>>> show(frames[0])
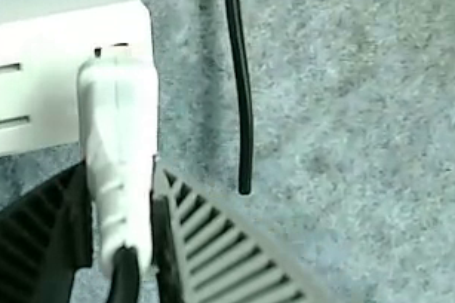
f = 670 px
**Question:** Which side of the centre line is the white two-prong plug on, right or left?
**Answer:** Left.

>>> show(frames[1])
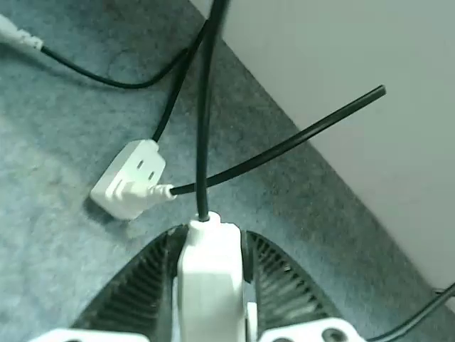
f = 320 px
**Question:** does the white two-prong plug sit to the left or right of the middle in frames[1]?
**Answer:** Left.

